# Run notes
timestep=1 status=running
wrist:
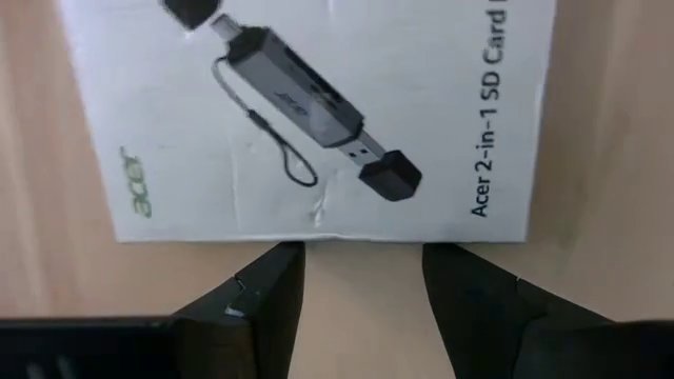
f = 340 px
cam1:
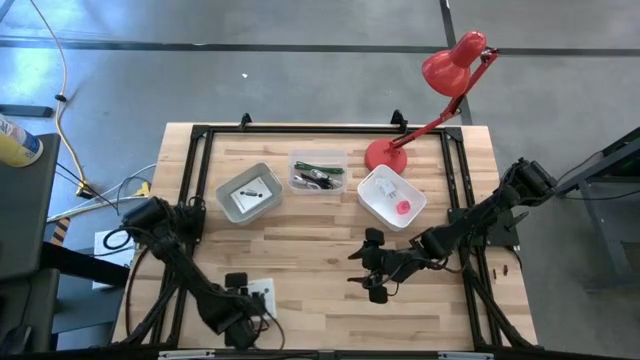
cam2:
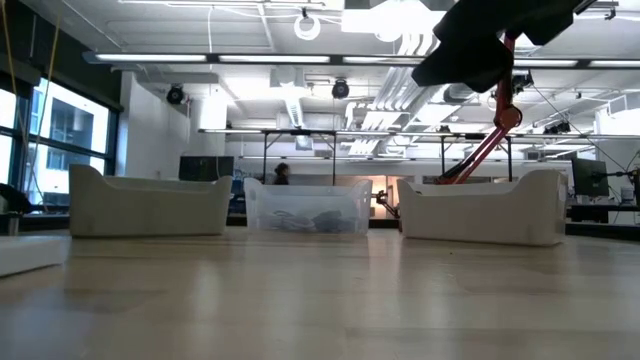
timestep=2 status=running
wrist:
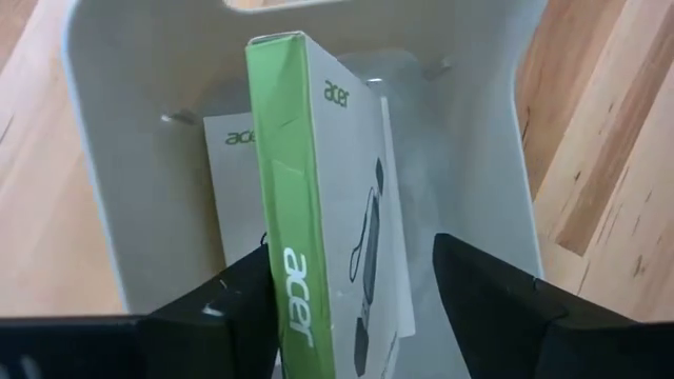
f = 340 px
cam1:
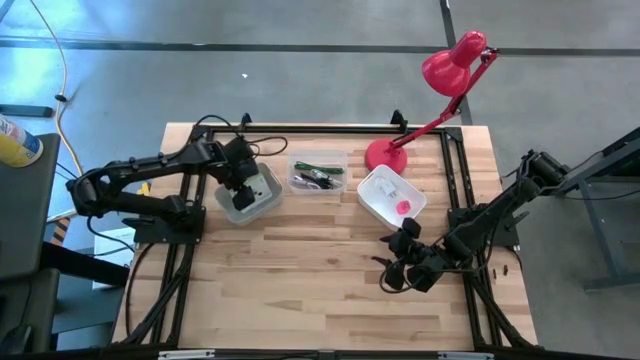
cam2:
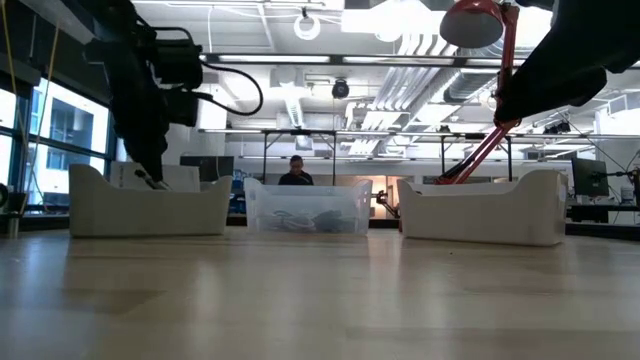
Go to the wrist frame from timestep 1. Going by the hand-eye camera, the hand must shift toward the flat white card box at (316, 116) up.
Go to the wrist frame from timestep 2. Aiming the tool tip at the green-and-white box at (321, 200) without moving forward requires 14 mm left and 30 mm up.
